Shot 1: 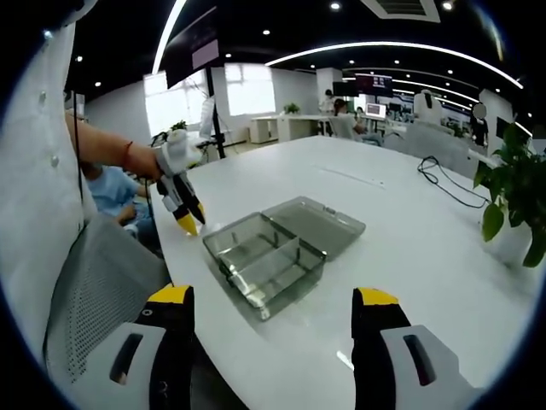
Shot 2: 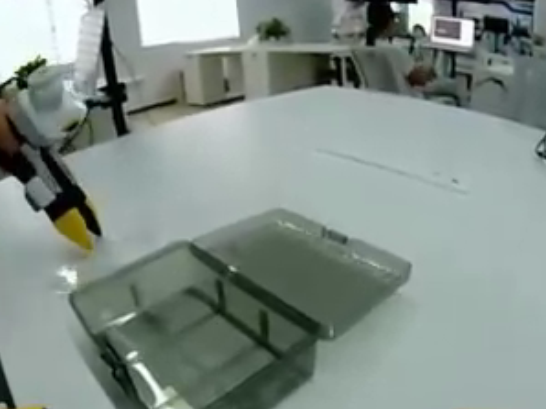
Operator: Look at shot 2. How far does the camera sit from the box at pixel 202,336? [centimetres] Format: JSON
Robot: {"result_cm": 28.8}
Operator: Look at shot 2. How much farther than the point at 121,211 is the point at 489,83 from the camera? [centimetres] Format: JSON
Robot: {"result_cm": 174.8}
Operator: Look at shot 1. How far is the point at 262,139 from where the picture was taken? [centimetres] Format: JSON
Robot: {"result_cm": 487.0}
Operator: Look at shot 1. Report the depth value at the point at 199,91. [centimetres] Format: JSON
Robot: {"result_cm": 391.5}
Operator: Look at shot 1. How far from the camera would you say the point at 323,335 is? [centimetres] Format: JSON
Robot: {"result_cm": 17.0}
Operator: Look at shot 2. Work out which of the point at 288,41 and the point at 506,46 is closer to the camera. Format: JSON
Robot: {"result": "point at 288,41"}
